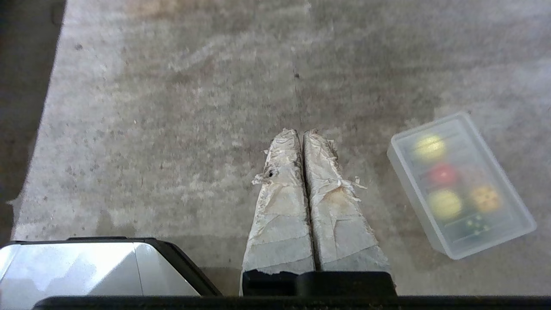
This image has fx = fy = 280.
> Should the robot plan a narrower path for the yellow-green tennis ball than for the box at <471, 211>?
Yes
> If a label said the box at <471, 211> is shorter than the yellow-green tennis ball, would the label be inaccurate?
Yes
